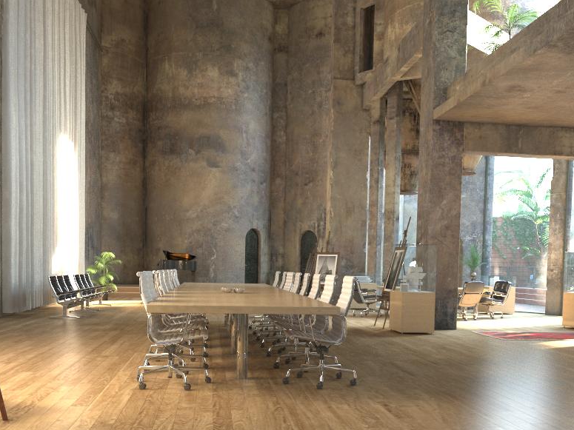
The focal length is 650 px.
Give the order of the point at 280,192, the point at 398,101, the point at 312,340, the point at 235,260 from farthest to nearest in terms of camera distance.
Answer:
1. the point at 280,192
2. the point at 235,260
3. the point at 398,101
4. the point at 312,340

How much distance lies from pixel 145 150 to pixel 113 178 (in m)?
2.14

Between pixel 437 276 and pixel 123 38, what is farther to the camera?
pixel 123 38

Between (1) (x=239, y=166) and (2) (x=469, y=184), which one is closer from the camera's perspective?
(2) (x=469, y=184)

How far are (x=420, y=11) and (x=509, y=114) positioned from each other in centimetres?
537

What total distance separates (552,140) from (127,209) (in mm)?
17163

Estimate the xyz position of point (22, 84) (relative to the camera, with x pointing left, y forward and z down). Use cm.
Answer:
(534, 1399, -260)

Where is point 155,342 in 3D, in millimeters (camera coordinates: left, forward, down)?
(1141, 5616, 1103)

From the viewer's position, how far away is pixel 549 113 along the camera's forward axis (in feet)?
37.5

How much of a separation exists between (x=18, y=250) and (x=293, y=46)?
16813 millimetres

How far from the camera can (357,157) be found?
62.7 feet

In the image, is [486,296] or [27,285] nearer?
[27,285]

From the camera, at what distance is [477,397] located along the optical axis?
5.42 metres

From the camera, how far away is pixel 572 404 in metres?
5.15

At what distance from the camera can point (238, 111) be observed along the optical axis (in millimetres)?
25601

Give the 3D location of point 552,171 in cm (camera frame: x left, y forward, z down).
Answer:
(-893, 2199, -147)

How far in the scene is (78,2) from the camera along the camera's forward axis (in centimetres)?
2016

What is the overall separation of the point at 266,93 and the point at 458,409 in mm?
22808

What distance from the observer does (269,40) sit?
89.0 ft

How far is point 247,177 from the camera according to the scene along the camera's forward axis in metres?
25.6

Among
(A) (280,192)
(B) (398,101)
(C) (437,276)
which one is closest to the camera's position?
(C) (437,276)

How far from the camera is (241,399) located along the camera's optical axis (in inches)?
205

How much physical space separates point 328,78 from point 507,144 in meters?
14.6
